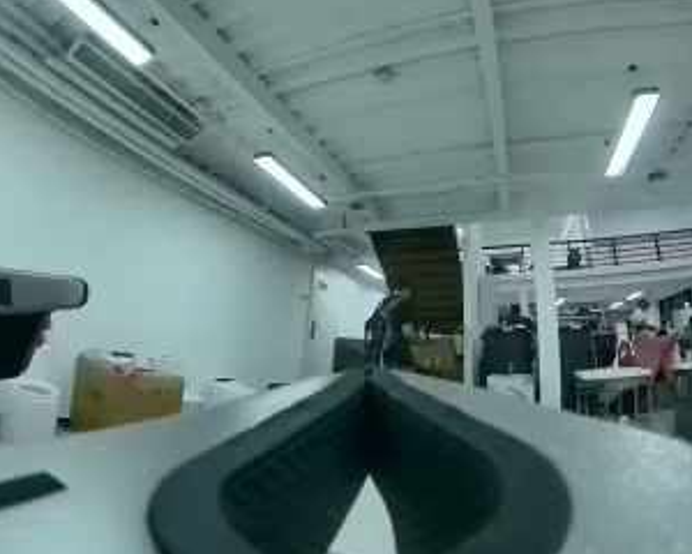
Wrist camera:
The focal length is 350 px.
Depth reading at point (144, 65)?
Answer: 2.07 m
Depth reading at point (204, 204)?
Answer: 3.98 m
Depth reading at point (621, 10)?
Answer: 1.27 m
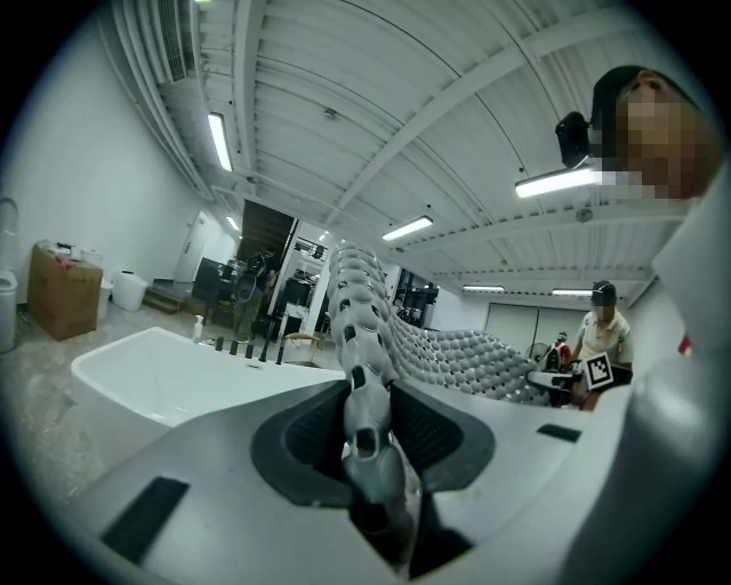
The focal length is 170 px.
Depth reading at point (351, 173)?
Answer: 2.16 m
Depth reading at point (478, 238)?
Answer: 2.43 m
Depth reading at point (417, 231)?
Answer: 3.23 m
